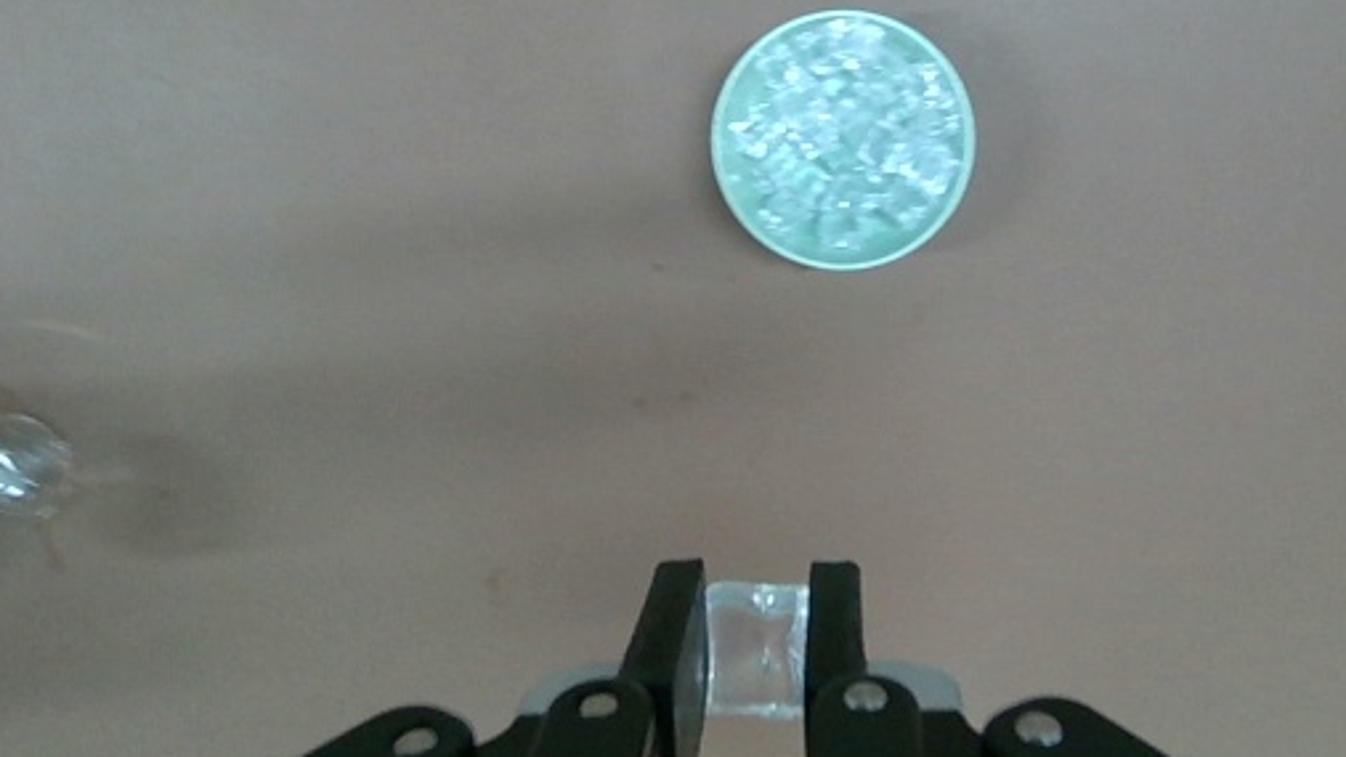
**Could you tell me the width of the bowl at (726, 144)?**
It's about 5.4 in across.

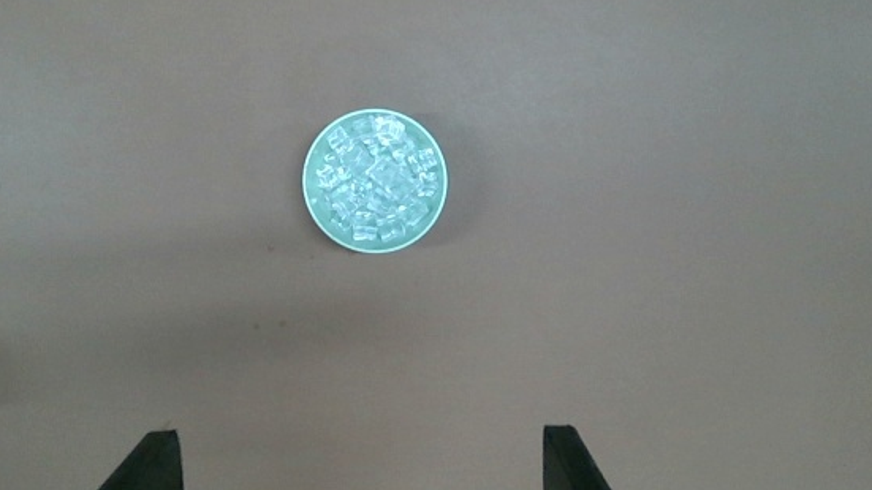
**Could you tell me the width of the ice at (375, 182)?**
It's about 4.6 in across.

